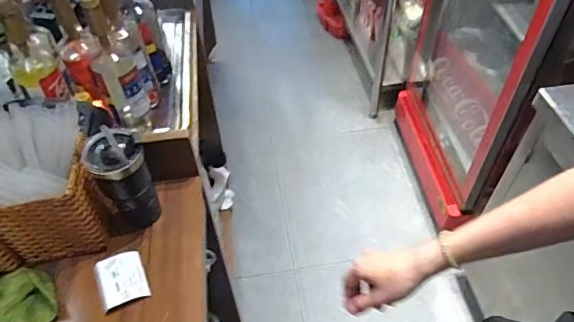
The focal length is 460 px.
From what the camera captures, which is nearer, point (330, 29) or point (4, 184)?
point (4, 184)

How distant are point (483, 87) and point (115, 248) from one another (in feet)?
3.94

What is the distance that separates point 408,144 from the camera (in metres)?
1.87

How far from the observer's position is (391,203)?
1.78 meters

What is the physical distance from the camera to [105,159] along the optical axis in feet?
2.03

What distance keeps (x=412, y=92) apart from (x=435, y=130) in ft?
0.84

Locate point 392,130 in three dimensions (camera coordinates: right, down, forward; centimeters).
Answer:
(45.4, -13.3, 196.7)

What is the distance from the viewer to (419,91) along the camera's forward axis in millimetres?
1857

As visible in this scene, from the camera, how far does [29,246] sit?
2.152 feet

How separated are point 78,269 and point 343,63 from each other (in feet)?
6.16

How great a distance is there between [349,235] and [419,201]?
0.962ft

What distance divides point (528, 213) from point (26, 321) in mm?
636

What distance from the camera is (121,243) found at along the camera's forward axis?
717 mm

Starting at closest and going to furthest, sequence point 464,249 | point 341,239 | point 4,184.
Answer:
1. point 464,249
2. point 4,184
3. point 341,239

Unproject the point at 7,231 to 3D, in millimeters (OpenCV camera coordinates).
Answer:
(-383, 97, 624)

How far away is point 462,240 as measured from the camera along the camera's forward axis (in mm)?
482

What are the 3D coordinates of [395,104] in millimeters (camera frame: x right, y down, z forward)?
(479, -250, 2009)

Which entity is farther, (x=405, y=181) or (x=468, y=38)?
(x=405, y=181)

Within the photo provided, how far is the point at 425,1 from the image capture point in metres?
1.68

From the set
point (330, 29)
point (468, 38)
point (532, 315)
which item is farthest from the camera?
point (330, 29)

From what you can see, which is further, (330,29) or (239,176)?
(330,29)

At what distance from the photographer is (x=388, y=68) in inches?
75.97

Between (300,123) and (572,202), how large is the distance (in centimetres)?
160.8
